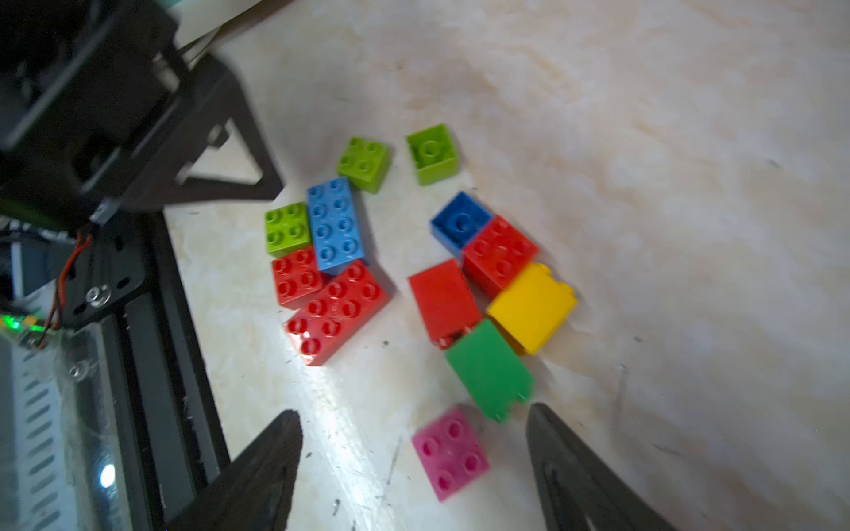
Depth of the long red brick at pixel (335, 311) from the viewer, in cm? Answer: 19.3
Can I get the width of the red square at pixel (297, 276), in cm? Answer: 3.0
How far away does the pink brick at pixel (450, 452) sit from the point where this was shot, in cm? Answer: 15.8
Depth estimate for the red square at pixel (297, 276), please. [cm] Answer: 20.4
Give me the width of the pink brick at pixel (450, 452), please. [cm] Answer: 3.2
